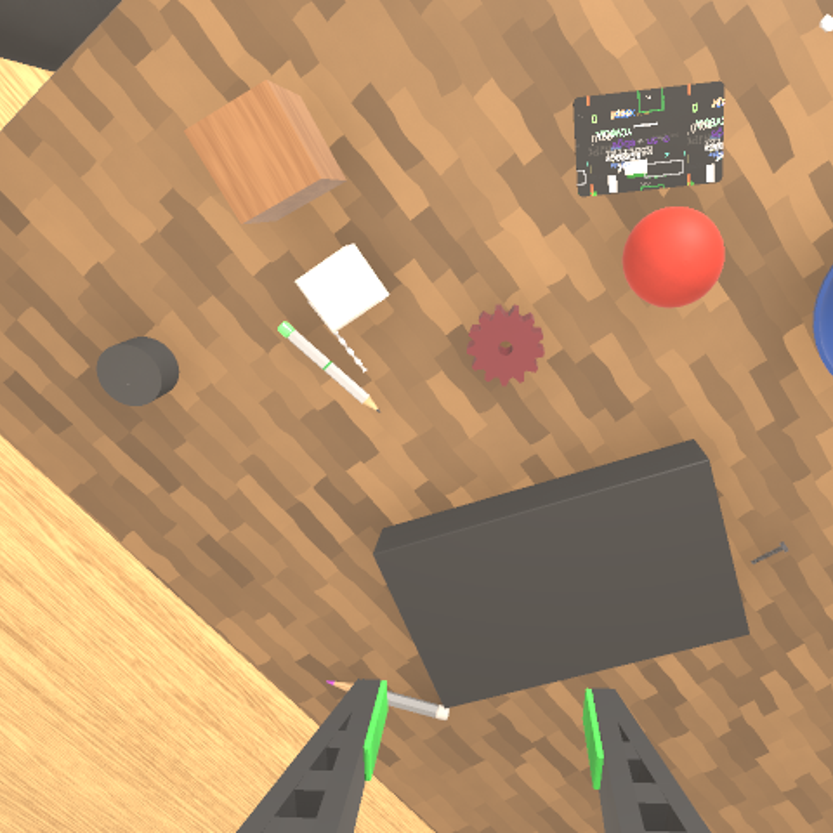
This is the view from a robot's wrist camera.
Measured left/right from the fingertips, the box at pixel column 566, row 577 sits 46 millimetres to the right.
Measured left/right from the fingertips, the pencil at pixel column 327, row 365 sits 114 millimetres to the left.
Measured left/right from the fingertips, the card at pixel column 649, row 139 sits 88 millimetres to the right.
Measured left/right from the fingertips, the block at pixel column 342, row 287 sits 93 millimetres to the left.
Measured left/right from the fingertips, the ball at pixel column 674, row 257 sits 94 millimetres to the right.
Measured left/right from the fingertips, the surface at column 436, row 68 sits 36 millimetres to the left.
